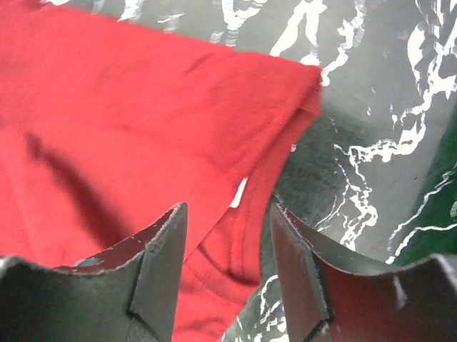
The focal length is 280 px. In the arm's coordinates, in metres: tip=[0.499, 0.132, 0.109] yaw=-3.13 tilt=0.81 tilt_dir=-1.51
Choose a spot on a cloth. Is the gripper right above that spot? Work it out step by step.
Cloth: at (129, 121)
Going straight down, the gripper lands at: (235, 190)
Gap right in the image ~ -0.091 m
Gap up in the image ~ 0.061 m
Image right, in the arm's axes = (cos(yaw), sin(yaw)) = (cos(-3.13), sin(-3.13)) = (-1.000, -0.012)
Image up, in the arm's axes = (-sin(yaw), cos(yaw)) = (0.012, -1.000)
Move = gap right * image right + gap up * image up = -0.091 * (-1.000, -0.012) + 0.061 * (0.012, -1.000) = (0.092, -0.060) m
Goal = tip + move = (0.499, 0.132) + (0.092, -0.060) = (0.591, 0.072) m
Distance to move = sqrt(0.092**2 + (-0.060)**2) = 0.110 m
Lined up (within 0.02 m)? 0.110 >= 0.02, so no
